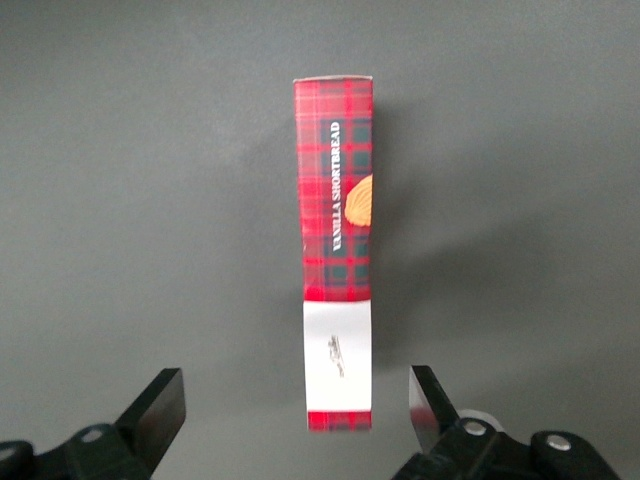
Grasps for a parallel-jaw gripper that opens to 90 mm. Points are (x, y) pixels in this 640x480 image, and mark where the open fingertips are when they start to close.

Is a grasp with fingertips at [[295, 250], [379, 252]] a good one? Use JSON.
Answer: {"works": true}

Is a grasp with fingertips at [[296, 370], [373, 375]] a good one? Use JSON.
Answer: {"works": false, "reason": "off_balance"}

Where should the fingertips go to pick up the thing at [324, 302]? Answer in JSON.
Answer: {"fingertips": [[290, 262], [384, 261]]}

